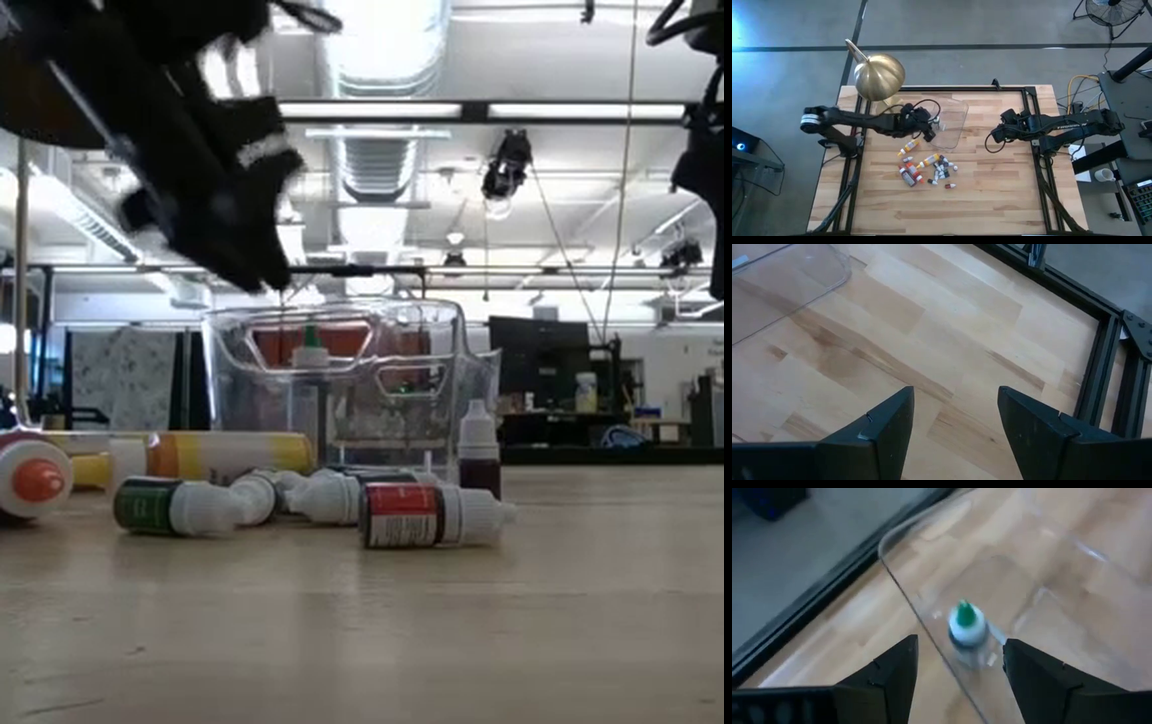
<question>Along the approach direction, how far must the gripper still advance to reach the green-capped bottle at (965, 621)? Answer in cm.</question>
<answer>Roughly 4.9 cm.</answer>
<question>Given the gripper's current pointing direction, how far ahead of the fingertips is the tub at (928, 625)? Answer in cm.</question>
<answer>Roughly 15.7 cm.</answer>
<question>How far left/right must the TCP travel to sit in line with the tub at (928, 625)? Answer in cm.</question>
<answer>Left: 3.1 cm.</answer>
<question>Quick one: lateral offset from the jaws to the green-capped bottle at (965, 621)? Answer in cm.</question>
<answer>Right: 0.6 cm.</answer>
